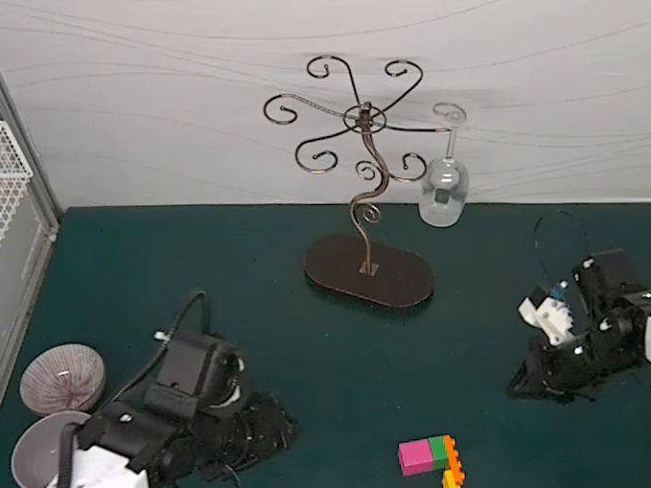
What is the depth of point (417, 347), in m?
0.934
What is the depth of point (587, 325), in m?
0.804
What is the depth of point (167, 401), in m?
0.635
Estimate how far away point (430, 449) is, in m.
0.925
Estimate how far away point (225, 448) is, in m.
0.691
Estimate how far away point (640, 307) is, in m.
0.686
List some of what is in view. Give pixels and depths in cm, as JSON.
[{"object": "bronze scroll glass stand", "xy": [353, 267], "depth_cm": 112.9}]
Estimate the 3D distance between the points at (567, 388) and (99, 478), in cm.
52.8
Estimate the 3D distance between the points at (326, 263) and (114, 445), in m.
0.617
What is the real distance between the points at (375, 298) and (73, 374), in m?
0.463
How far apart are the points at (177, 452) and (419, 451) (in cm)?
41.6
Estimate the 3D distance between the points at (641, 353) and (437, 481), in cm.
34.8
